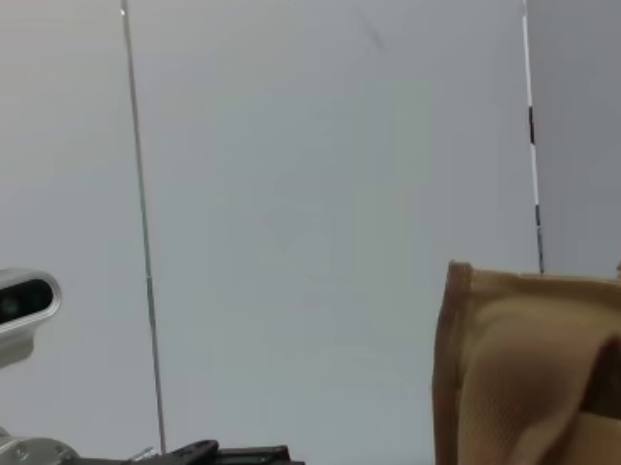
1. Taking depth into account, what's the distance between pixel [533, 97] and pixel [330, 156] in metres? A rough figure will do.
0.23 meters.
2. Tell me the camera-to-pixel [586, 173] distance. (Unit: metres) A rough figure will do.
0.97 meters.
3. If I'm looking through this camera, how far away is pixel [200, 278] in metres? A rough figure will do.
0.93 meters.
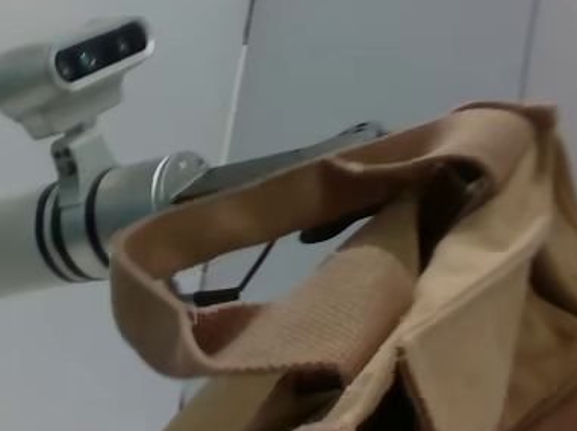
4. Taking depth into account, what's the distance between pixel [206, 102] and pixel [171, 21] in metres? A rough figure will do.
0.10 meters.
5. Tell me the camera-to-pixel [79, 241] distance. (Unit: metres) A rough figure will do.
0.42 meters.
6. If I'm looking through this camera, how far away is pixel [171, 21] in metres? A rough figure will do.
1.02 meters.
